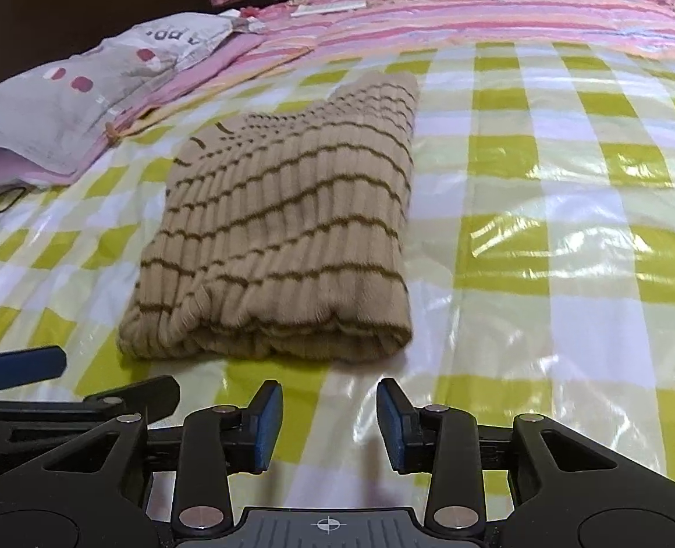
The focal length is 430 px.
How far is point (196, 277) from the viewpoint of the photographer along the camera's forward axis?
0.237 meters

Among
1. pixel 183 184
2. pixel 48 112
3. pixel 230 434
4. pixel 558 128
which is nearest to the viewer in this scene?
pixel 230 434

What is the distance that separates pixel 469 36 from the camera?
0.580 meters

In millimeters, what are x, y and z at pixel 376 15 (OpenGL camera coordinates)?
(90, 582, -851)

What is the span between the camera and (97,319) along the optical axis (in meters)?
0.290

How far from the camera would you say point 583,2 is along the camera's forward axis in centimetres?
71.0

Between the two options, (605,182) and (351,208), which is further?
(605,182)

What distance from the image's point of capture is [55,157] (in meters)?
0.507

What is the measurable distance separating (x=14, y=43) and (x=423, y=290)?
1.065m

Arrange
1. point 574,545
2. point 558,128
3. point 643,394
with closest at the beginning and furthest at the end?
point 574,545 → point 643,394 → point 558,128

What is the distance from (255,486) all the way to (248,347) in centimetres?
7.6

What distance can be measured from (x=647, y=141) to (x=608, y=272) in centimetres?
17.2

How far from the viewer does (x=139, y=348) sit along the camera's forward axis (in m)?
0.235

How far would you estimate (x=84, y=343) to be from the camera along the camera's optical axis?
27.7 cm

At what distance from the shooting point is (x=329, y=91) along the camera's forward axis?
0.491m

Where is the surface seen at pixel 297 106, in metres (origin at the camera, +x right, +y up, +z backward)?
(-0.046, 0.193, -0.471)

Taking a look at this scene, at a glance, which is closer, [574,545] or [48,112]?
[574,545]

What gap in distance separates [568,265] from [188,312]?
0.210 metres

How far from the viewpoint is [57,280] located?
13.86 inches

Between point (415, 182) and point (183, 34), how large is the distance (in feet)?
2.418

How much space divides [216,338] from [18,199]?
54.8cm

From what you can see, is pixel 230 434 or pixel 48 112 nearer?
pixel 230 434

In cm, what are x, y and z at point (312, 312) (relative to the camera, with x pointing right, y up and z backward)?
(-1.2, -1.8, -20.2)
